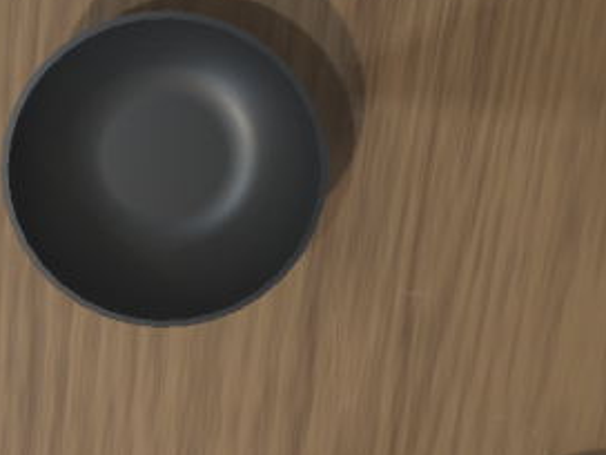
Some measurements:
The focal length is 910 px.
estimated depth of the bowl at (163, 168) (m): 0.390
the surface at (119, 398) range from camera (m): 0.426
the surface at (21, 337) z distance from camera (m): 0.410
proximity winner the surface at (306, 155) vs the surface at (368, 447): surface at (306, 155)
